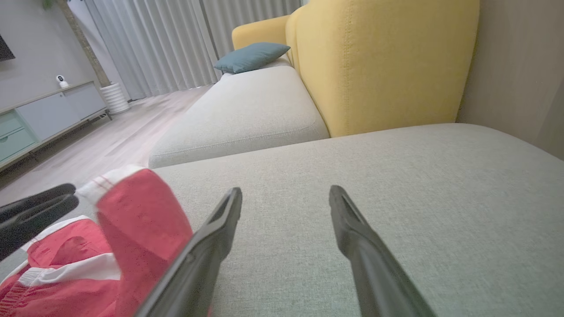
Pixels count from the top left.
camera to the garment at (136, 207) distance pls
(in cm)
15.2 cm

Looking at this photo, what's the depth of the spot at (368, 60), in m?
0.457 m

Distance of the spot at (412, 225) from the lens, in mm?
228 mm

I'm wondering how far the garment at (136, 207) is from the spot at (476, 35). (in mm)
680 mm

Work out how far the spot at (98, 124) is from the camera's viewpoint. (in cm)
269.0 cm

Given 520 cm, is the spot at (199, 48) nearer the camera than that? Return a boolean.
true

